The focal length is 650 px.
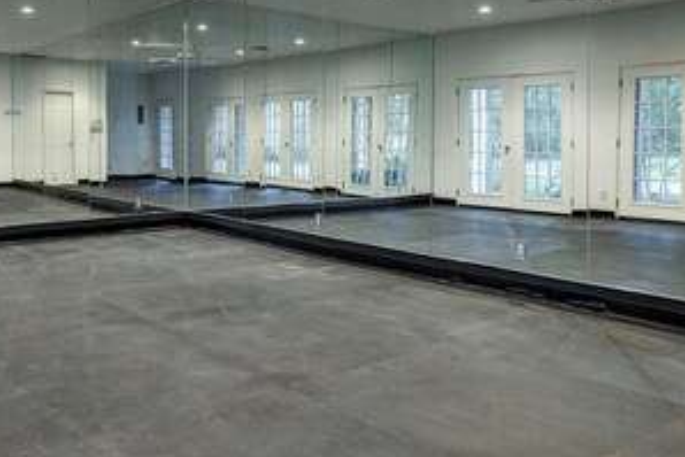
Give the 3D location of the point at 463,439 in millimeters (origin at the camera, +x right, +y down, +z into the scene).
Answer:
(477, 874, 3027)

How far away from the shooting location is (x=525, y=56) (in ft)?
28.4

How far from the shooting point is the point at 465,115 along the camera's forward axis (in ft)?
29.5

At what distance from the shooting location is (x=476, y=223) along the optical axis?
806cm

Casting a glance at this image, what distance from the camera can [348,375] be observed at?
12.0 feet

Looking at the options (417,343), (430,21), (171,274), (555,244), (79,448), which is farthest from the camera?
(430,21)

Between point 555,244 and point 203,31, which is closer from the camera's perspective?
point 555,244

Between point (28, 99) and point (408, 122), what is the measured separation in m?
5.46

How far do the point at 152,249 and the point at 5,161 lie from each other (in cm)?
337

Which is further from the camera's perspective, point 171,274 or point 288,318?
point 171,274

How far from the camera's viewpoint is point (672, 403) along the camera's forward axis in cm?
362

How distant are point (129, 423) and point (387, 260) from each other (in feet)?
13.1

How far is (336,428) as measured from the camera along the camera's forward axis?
303cm

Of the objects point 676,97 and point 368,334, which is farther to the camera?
point 676,97

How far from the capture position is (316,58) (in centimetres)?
918

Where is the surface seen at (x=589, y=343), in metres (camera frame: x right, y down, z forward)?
(1.49, 0.68, 4.52)

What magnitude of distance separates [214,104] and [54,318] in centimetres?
589

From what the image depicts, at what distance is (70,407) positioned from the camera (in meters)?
3.02

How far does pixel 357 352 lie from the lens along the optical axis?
13.3 feet

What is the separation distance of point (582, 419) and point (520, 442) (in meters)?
0.44

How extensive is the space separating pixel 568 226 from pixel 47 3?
22.4 feet

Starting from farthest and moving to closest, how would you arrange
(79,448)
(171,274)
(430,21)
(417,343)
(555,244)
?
(430,21) > (555,244) > (171,274) > (417,343) > (79,448)

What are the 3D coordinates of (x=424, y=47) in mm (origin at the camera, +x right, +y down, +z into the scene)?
(1026, -2398, 8585)
